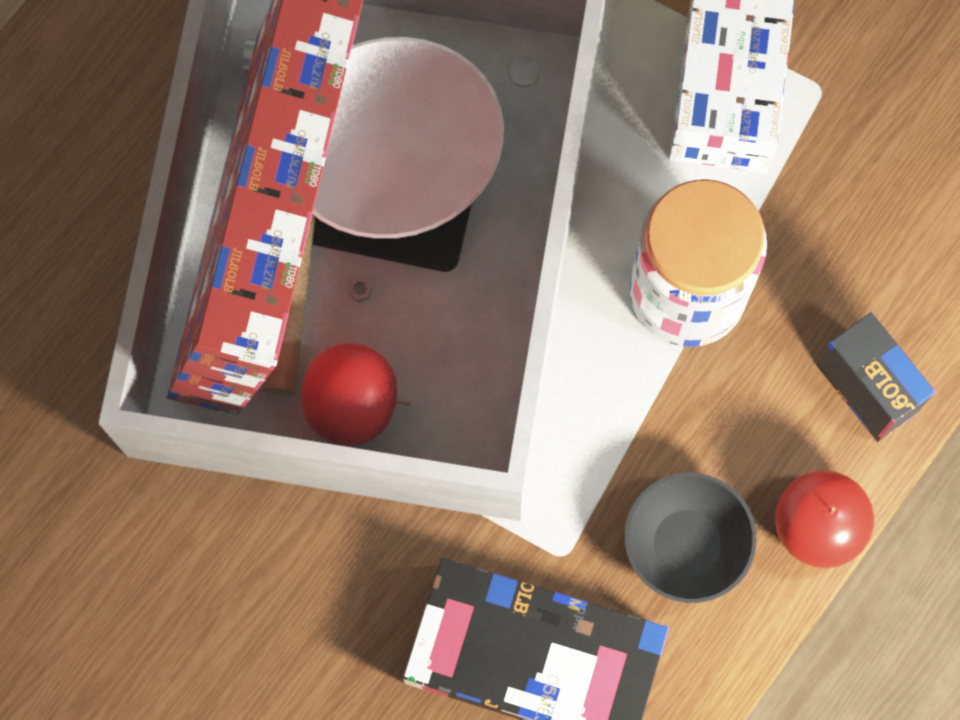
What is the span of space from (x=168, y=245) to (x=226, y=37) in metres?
0.20

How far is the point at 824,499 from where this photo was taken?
153.3 centimetres

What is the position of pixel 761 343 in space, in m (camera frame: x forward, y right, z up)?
(1.628, 0.214, 0.013)

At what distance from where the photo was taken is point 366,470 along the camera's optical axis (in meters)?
1.50

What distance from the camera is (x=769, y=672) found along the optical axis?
1.57 metres

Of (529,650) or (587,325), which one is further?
(587,325)

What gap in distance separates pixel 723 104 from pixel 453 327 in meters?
0.26

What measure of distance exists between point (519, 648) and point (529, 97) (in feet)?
1.43

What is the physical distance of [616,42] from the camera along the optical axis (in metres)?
1.69

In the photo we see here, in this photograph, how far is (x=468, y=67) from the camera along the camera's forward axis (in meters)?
1.63

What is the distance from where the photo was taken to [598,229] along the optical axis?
1651 mm

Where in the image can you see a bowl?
(408,139)

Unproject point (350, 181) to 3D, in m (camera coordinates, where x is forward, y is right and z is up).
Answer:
(1.636, -0.099, 0.137)

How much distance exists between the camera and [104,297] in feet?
5.39

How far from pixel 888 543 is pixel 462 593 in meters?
1.06

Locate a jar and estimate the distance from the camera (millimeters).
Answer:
(697, 262), 1487 millimeters

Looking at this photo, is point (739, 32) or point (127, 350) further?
point (739, 32)

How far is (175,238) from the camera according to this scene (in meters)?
1.60

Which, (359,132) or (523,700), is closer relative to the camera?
(523,700)
